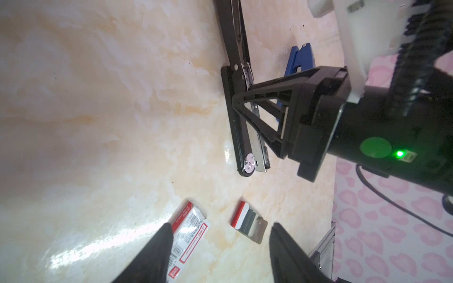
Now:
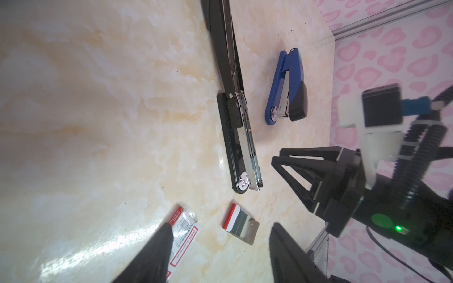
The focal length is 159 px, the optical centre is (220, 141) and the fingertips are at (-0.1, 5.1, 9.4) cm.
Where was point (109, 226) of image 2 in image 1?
[119, 219]
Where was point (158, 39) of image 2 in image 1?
[171, 29]
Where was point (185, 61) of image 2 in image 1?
[198, 53]
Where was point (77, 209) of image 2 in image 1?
[87, 200]
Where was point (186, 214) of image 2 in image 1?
[195, 209]
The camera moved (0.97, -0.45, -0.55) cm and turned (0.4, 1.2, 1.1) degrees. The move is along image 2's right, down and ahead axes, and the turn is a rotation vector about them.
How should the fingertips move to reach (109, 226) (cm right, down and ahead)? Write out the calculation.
Match in image 1: (119, 219)
Lens distortion: small
With the camera's turn undone = (119, 219) rotated by (-0.4, -1.2, -1.1) degrees = (115, 223)
Disparity in x = 115 - 109 = 6 px, too small to triangulate
Depth ≈ 14.3 cm
Right of the camera ≈ -10.1 cm
Down from the camera ≈ 7.2 cm
Offset = (right, down, depth) - fingertips = (-10.1, 7.2, 14.3) - (-0.1, 5.1, 9.4) = (-10.0, 2.1, 4.9) cm
Would the fingertips close on that exact spot? no
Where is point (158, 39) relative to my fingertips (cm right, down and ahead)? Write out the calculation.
Match in image 1: (171, 29)
Lens distortion: small
With the camera's turn undone = (171, 29) rotated by (-0.4, -1.2, -1.1) degrees = (165, 31)
Disparity in y = 31 - 39 = -8 px, too small to triangulate
Depth ≈ 16.5 cm
Right of the camera ≈ -6.5 cm
Down from the camera ≈ -9.9 cm
Offset = (right, down, depth) - fingertips = (-6.5, -9.9, 16.5) - (-0.1, 5.1, 9.4) = (-6.4, -15.0, 7.1) cm
Would the fingertips close on that exact spot? no
